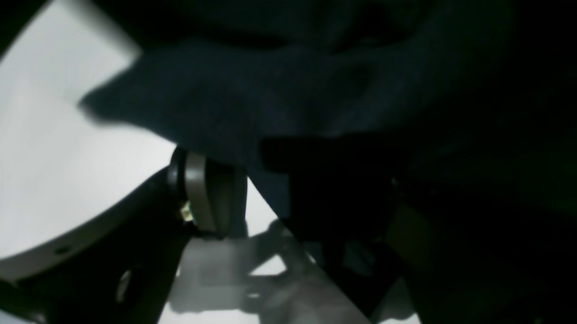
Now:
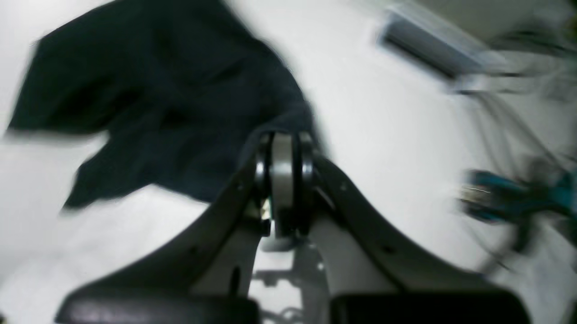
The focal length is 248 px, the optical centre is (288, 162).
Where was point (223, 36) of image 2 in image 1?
out of view
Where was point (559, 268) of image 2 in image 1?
out of view
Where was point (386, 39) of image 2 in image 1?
out of view
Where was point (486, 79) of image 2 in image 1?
out of view
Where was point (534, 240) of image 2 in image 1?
out of view
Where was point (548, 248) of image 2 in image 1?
out of view
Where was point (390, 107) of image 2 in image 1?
out of view
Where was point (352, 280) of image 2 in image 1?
on the gripper
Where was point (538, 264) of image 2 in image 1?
out of view
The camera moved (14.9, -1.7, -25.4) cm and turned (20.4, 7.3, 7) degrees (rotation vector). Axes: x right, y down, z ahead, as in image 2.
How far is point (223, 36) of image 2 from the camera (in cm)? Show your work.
Same point in image 1: out of view, so can't triangulate
Depth: about 31.9 cm
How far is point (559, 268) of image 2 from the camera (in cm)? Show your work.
Same point in image 1: out of view, so can't triangulate
Depth: about 43.1 cm
